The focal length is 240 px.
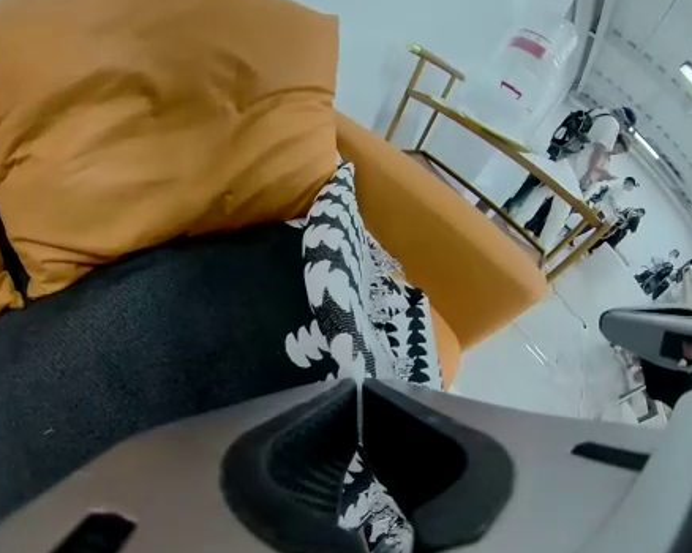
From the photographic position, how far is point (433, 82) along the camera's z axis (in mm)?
682

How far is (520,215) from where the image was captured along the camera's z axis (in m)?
2.069

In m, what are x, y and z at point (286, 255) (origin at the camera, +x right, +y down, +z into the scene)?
(-0.087, -0.031, 0.345)

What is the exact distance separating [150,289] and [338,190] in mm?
296

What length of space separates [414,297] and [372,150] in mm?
299

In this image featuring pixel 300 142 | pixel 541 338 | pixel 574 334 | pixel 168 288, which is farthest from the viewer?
pixel 574 334

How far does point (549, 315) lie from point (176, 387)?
2.004 meters

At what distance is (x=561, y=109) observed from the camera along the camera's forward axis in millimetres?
2326

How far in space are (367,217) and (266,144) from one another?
25.0cm

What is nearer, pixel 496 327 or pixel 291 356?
pixel 291 356

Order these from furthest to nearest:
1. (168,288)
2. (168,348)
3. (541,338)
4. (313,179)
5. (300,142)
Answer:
(541,338), (313,179), (300,142), (168,288), (168,348)

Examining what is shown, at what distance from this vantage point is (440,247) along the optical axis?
1.295ft

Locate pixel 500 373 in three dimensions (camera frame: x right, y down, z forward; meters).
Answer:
(0.662, 0.432, 0.889)

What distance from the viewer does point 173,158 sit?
229 millimetres

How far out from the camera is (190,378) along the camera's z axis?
0.689 ft

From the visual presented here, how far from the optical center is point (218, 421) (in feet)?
0.232

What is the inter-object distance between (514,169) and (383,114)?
1381 mm

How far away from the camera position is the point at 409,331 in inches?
12.05

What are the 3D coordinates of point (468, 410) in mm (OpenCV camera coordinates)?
(43, 49, 74)

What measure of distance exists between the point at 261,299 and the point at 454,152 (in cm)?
112.4

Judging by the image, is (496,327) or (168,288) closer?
(168,288)

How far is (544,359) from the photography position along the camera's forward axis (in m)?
1.062

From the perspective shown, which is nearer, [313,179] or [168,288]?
[168,288]
